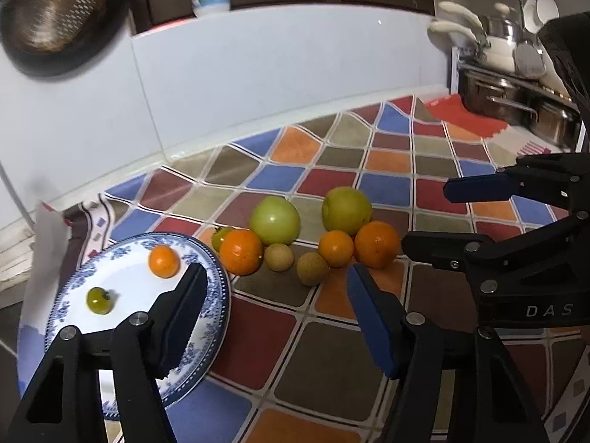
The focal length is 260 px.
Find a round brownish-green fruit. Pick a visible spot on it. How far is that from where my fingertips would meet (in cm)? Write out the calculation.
Where the fingertips would meet: pixel (275, 268), depth ≈ 13.1 cm
Round brownish-green fruit: pixel (347, 209), depth ≈ 23.7 cm
Ahead = object depth - fingertip depth = 23.7 - 13.1 = 10.6 cm
Right of the fingertips ≈ 6.6 cm
Down from the fingertips ≈ -2.6 cm
Distance = √(ahead² + right² + down²) = √(10.6² + 6.6² + (-2.6)²) = 12.8 cm
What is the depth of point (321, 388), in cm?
14.4
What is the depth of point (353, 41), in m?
0.419
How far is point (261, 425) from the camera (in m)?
0.126
